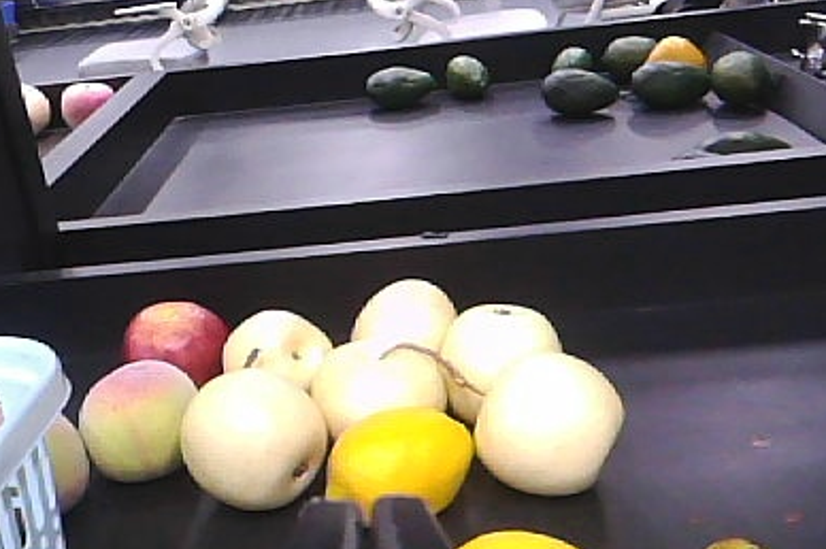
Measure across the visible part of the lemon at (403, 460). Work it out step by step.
Physical size ~ 8.0 cm
Endpoints: (328, 460), (471, 460)
Size in pixels = 471 - 328 = 143 px
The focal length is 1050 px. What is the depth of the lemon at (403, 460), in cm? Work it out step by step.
Depth = focal length * physical size / size in pixels = 1050 * 8.0 / 143 = 58.7 cm
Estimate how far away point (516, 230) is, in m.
0.807
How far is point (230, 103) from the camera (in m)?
1.581
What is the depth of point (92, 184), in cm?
117.0
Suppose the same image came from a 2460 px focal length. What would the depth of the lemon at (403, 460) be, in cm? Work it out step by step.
Depth = focal length * physical size / size in pixels = 2460 * 8.0 / 143 = 137.6 cm
